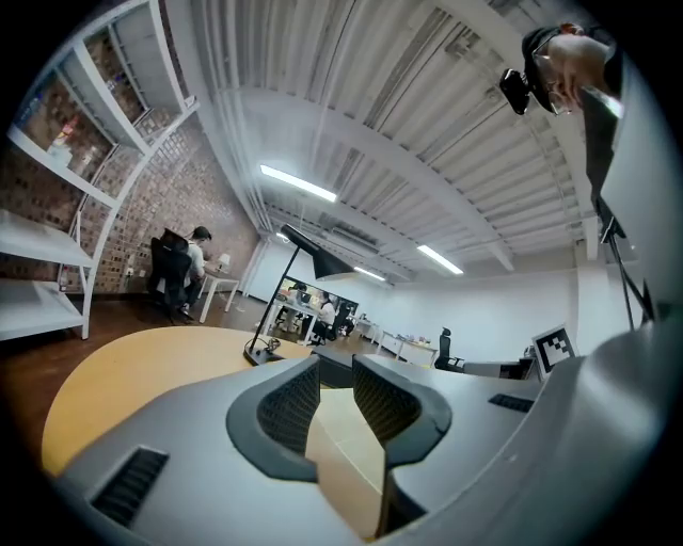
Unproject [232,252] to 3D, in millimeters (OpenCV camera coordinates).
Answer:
(-2941, -497, 3830)

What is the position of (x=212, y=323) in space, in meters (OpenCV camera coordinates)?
(-2.075, 0.857, 2.124)

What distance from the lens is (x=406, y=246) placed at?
3505 millimetres

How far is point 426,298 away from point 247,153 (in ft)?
17.66

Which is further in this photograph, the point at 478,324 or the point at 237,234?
the point at 237,234

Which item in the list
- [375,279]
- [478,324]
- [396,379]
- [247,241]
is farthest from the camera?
[375,279]

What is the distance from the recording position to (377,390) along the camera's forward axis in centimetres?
7.8

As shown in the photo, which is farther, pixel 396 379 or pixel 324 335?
pixel 324 335

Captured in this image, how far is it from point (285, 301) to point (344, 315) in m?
1.29

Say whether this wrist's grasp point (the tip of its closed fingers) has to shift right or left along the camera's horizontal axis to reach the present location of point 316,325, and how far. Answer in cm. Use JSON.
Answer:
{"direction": "left", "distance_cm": 51.5}

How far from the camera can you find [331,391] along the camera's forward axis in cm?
25.0

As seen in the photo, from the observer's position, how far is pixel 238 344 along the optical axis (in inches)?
20.54

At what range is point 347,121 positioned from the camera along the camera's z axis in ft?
4.83

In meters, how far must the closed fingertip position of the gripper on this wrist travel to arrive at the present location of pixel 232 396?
0.08

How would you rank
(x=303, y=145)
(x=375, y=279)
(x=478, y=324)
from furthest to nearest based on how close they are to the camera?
1. (x=375, y=279)
2. (x=478, y=324)
3. (x=303, y=145)

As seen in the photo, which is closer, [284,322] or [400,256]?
[284,322]

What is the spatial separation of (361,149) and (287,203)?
2.71 meters

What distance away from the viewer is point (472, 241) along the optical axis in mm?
2762

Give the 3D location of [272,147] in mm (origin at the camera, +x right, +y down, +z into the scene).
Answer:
(-1185, -2118, 2247)

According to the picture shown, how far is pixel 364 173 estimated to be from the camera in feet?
7.64

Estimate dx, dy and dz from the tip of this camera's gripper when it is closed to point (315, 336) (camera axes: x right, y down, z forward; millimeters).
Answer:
(-575, 1364, 3183)

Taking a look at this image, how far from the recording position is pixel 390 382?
69mm

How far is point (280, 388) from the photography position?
6.3cm

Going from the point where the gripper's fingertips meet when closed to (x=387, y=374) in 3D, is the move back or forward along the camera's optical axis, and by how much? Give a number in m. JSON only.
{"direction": "back", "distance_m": 0.034}

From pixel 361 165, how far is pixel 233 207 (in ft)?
9.83

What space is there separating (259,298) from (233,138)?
14.726 feet

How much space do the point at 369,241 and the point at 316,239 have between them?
5.904ft
